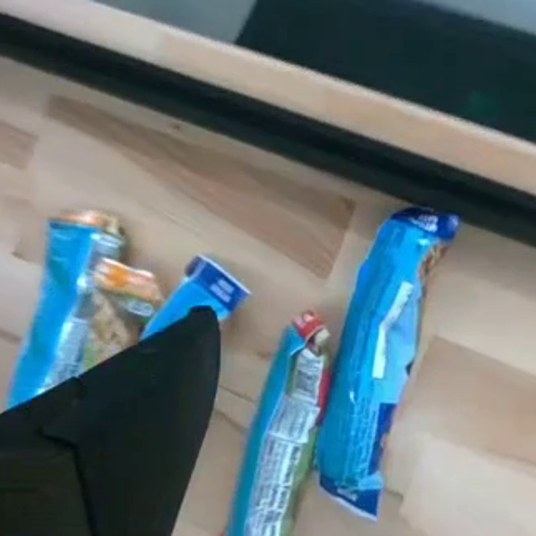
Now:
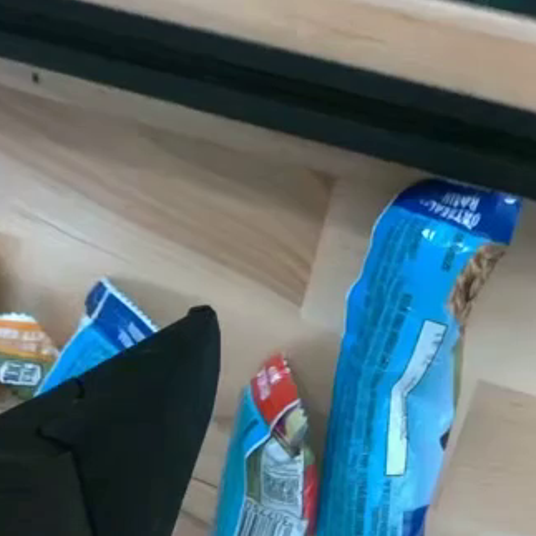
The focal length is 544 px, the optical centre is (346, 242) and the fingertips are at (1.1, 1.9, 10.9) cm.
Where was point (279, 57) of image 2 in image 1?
[331, 129]
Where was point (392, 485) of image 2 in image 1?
[375, 384]
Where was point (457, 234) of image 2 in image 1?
[424, 235]
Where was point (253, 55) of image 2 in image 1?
[314, 126]
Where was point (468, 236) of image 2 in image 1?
[430, 236]
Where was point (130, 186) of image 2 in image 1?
[226, 197]
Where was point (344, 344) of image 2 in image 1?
[354, 295]
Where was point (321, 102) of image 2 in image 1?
[353, 156]
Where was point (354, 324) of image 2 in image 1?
[361, 284]
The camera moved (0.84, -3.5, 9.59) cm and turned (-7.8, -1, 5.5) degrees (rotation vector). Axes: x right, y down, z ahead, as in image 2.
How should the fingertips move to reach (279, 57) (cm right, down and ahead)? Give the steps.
Same point in image 1: (331, 129)
Lens distortion: small
With the camera's turn undone = (331, 129) rotated by (7.8, 1, -5.5) degrees = (325, 51)
Shift in x = 325 - 279 = 46 px
Pixels from centre = 325 - 346 = -21 px
Depth = (focal length * move right - pixels from centre * move ahead) / shift = (544 * 0.84 - (-21) * 9.59) / 46 = (456.96 - (-201.39)) / 46 = 658.35 / 46 = 14.3 cm
Right of the camera = (x - centre x) * depth / focal length = (279 - 346) * 14.3 / 544 = -1.8 cm
Down from the camera = (y - centre y) * depth / focal length = (57 - 242) * 14.3 / 544 = -4.9 cm
Offset = (right, down, depth) - fingertips = (-1.8, -4.9, 14.3) - (1.1, 1.9, 10.9) = (-2.9, -6.8, 3.4) cm
Between the fingers? no
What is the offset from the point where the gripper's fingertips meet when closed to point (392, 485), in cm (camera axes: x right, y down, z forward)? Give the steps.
Same point in image 1: (375, 384)
Lens distortion: small
With the camera's turn undone = (375, 384) rotated by (7.8, 1, -5.5) degrees = (393, 304)
Shift in y = 304 - 485 = -181 px
Pixels from centre = 304 - 242 = 62 px
Depth = (focal length * move down - pixels from centre * move ahead) / shift = (544 * (-3.5) - 62 * 9.59) / (-181) = (-1904 - 594.58) / (-181) = -2498.58 / (-181) = 13.8 cm
Right of the camera = (x - centre x) * depth / focal length = (392 - 346) * 13.8 / 544 = 1.2 cm
Down from the camera = (y - centre y) * depth / focal length = (485 - 242) * 13.8 / 544 = 6.2 cm
Offset = (right, down, depth) - fingertips = (1.2, 6.2, 13.8) - (1.1, 1.9, 10.9) = (0.1, 4.3, 2.9) cm
Between the fingers? no
